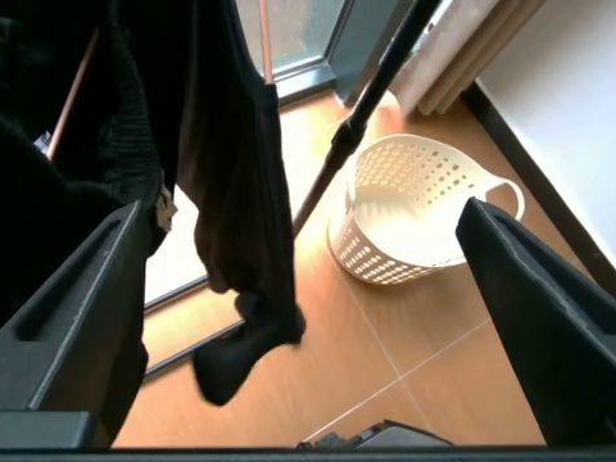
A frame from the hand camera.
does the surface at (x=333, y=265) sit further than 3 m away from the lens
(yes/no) no
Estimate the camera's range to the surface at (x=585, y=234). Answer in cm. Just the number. 143.5
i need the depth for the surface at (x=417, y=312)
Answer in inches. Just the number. 51.6
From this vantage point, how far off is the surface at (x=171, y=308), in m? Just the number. 1.145
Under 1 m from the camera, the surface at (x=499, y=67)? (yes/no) no
